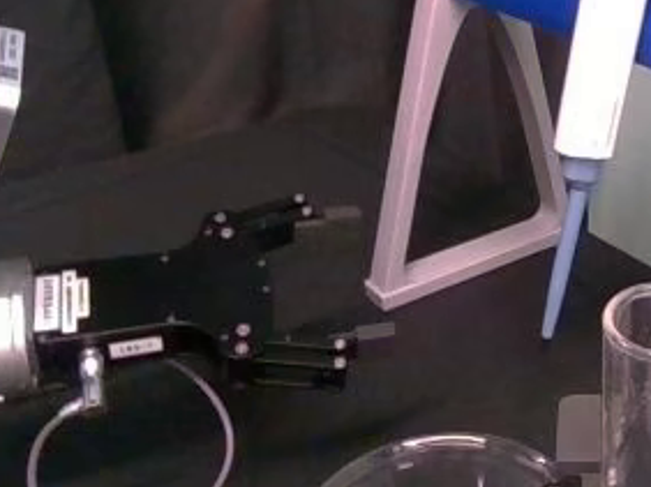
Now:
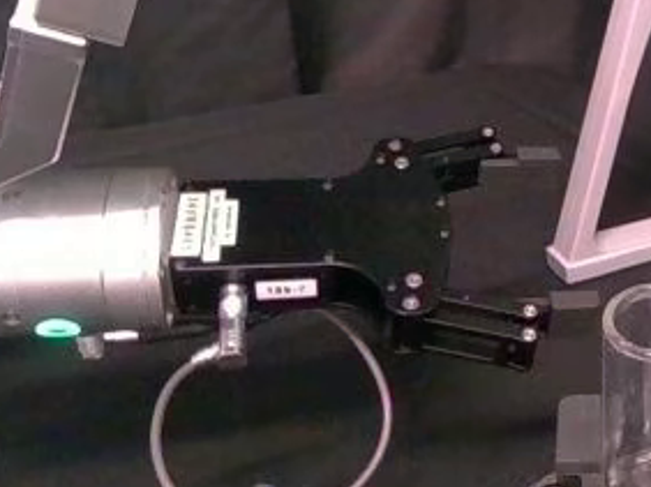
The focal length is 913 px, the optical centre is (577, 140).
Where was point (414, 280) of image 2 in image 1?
[243, 329]
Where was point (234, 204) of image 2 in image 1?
[84, 281]
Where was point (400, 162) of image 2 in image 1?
[225, 232]
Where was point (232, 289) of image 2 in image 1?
[89, 353]
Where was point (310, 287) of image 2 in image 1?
[156, 343]
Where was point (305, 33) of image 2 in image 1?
[128, 94]
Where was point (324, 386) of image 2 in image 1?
[173, 422]
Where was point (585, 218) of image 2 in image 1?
[395, 253]
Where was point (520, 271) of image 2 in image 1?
[342, 303]
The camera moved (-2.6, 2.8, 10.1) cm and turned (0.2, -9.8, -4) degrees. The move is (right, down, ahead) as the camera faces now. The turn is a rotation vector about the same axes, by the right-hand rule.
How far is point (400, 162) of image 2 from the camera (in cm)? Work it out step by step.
Match in image 1: (225, 232)
Lens distortion: small
Without the rotation = (225, 232) rotated by (-0.2, 9.8, 4) degrees = (389, 212)
Shift in y = 212 - 162 = 50 px
Pixels from centre = 212 - 140 = 72 px
Depth = (focal length * move down - pixels from centre * move ahead) / shift = (913 * 2.8 - 72 * 10.1) / 50 = (2556.4 - 727.2) / 50 = 1829.2 / 50 = 36.6 cm
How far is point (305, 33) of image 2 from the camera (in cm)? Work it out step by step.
Match in image 1: (128, 94)
Lens distortion: small
Without the rotation = (128, 94) rotated by (-0.2, 9.8, 4) degrees = (312, 76)
Shift in y = 76 - 33 = 43 px
Pixels from centre = 76 - 140 = -64 px
Depth = (focal length * move down - pixels from centre * move ahead) / shift = (913 * 2.8 - (-64) * 10.1) / 43 = (2556.4 - (-646.4)) / 43 = 3202.8 / 43 = 74.5 cm
